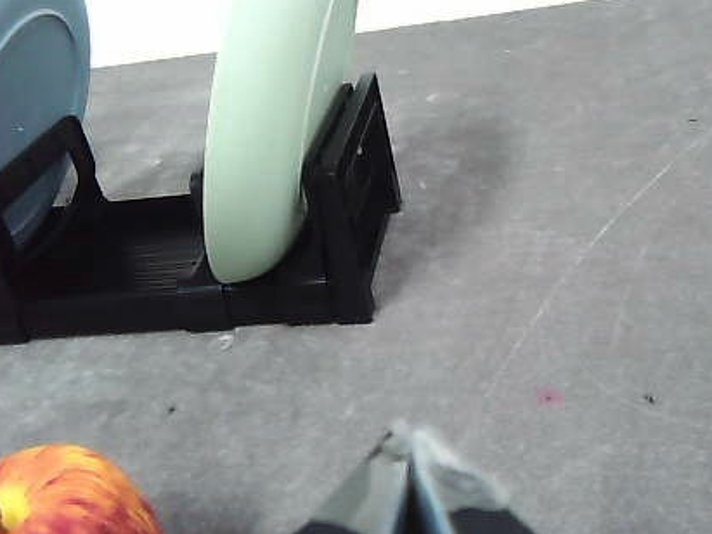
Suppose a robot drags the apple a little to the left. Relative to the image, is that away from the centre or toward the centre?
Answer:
away from the centre
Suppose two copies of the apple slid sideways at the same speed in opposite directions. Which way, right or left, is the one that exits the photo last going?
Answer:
right
